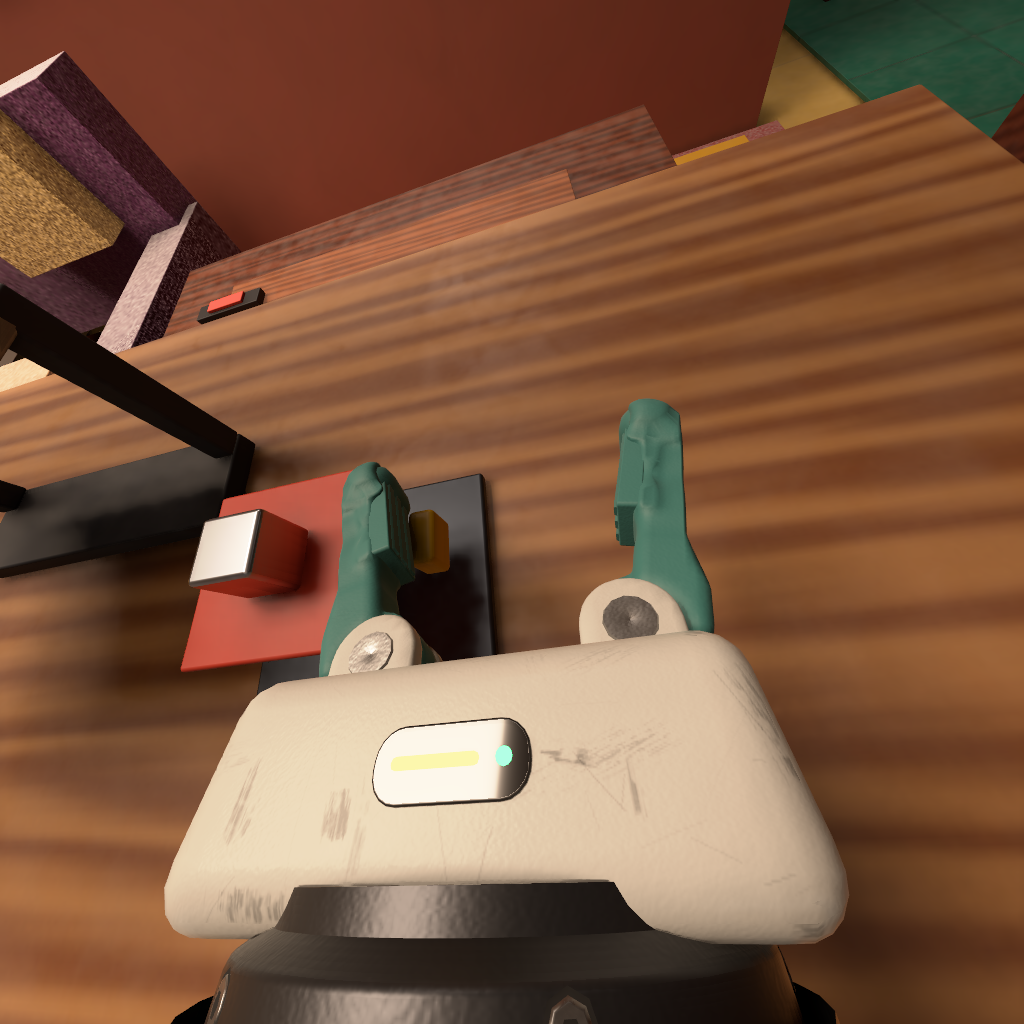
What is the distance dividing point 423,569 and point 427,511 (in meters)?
0.021

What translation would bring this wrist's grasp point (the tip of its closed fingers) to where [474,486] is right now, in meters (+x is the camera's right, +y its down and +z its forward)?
(-0.019, 0.003, 0.084)

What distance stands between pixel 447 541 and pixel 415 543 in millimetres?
15

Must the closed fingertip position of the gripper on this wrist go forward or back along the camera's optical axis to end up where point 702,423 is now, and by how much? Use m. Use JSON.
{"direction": "forward", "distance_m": 0.075}

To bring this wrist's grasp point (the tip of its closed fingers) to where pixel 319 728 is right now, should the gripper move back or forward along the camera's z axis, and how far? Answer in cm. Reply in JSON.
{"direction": "back", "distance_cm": 7.3}

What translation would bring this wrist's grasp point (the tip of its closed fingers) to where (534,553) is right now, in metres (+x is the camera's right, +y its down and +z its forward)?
(0.014, 0.039, 0.069)

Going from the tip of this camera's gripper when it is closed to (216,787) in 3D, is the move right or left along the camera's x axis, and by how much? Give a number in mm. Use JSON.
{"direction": "left", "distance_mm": 36}

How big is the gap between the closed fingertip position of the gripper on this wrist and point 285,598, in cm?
9.4

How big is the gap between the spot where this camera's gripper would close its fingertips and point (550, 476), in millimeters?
88

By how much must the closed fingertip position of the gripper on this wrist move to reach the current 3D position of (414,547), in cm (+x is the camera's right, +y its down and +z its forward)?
(-3.1, 3.0, 0.5)

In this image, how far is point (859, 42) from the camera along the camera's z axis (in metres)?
1.491

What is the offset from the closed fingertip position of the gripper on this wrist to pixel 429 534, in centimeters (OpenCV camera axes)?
(-2.6, 2.6, 0.5)

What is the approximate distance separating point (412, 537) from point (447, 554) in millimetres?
15

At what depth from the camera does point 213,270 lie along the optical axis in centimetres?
106.3

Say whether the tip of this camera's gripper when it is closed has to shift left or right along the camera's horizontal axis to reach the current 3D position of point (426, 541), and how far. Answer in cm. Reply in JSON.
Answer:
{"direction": "left", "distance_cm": 2.7}

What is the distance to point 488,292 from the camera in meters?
0.279

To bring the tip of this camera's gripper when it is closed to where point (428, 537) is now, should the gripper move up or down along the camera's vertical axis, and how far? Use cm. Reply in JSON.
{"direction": "down", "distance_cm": 2.7}

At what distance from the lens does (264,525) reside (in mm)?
122

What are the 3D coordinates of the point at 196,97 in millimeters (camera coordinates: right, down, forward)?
(-1075, -1413, 1249)

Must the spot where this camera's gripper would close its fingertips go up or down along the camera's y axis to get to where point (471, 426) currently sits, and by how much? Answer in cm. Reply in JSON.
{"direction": "up", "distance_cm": 3.7}
